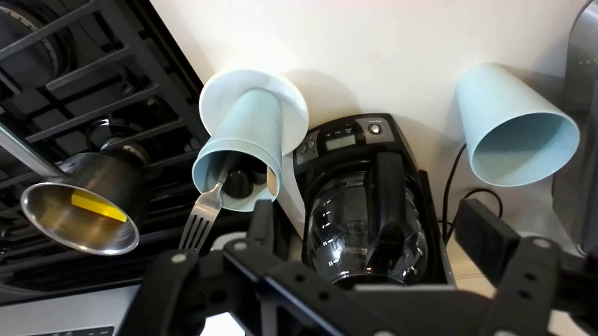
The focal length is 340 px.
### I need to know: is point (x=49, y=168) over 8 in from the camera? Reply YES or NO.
YES

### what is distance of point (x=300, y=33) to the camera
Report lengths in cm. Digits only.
38.9

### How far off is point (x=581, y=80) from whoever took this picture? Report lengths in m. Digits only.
0.315

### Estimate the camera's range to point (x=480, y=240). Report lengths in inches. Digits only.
5.5

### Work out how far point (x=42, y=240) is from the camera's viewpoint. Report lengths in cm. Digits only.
70.9

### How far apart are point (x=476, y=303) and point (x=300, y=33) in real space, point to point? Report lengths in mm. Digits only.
357

